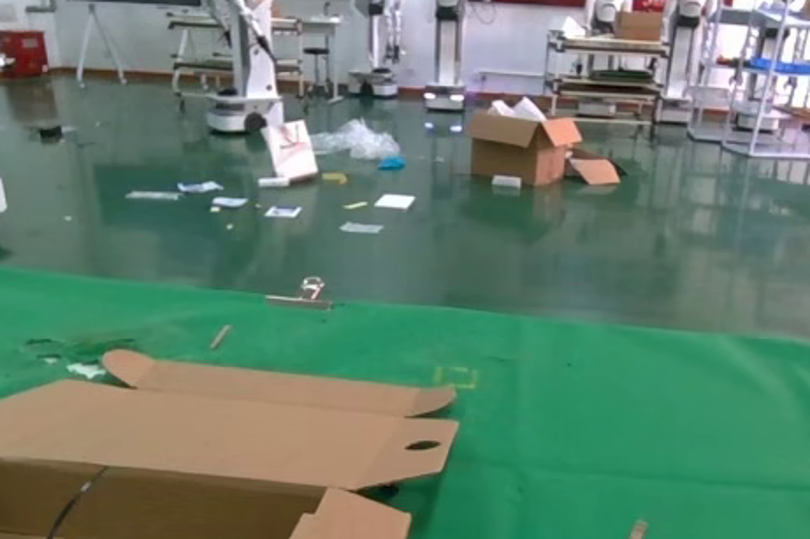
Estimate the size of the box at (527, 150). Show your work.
Physical size ≈ 56.3 cm
Endpoints: (473, 146), (566, 154)
Size in pixels = √((566 - 473)² + (154 - 146)²) = 93 px
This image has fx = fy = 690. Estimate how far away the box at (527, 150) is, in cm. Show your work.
Distance from the camera = focal length × physical size / size in pixels = 690 × 56.3 / 93 = 417.7 cm
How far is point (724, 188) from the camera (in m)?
4.20
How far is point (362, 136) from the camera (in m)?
4.62
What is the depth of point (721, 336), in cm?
72.8
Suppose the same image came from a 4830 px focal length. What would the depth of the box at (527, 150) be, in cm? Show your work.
Distance from the camera = focal length × physical size / size in pixels = 4830 × 56.3 / 93 = 2924.0 cm
